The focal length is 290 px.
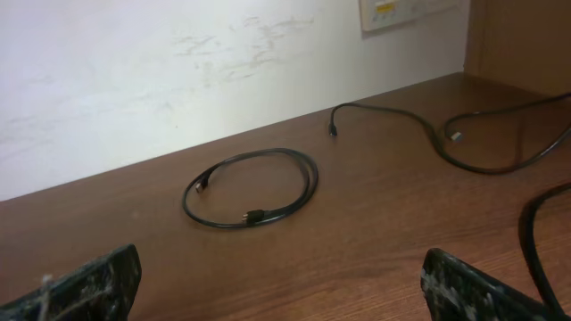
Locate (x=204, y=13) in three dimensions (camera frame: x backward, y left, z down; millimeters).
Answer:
(-509, 138, -258)

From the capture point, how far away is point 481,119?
0.475 metres

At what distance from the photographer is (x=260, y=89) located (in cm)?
59.2

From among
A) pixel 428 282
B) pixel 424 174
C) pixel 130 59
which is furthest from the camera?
pixel 130 59

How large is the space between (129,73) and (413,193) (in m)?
0.515

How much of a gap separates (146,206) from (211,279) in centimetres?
21.4

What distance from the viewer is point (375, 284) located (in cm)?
26.4

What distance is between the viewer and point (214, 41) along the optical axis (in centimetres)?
53.3

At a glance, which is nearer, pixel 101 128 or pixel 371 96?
pixel 101 128

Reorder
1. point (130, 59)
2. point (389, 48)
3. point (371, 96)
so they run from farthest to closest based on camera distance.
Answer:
point (371, 96)
point (389, 48)
point (130, 59)

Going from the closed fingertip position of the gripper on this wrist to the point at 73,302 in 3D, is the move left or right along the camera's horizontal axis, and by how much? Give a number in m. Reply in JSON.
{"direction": "left", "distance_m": 0.048}

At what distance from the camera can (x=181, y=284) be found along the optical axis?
1.019ft

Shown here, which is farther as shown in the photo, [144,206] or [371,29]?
[371,29]

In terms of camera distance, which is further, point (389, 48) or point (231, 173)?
point (389, 48)

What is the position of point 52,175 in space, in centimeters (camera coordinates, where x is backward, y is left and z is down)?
(-58.4, 47.1, 3.2)

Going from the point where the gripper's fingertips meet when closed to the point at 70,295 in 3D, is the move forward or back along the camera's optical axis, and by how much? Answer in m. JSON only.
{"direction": "back", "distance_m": 0.030}

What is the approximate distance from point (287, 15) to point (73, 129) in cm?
46.4

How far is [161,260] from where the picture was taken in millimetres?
348

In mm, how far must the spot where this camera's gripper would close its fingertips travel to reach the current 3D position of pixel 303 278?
209

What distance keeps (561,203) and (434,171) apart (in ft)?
0.413

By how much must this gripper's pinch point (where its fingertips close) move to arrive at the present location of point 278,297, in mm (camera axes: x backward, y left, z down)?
(-179, 4, 96)

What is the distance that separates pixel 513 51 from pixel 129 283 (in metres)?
0.713

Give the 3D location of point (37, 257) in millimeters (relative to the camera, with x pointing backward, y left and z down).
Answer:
(-404, 347, 138)

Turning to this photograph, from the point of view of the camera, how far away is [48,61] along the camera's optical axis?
19.42 inches

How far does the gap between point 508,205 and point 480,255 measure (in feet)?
0.272

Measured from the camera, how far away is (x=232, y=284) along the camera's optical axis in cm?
29.7

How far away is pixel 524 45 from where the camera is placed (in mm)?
524
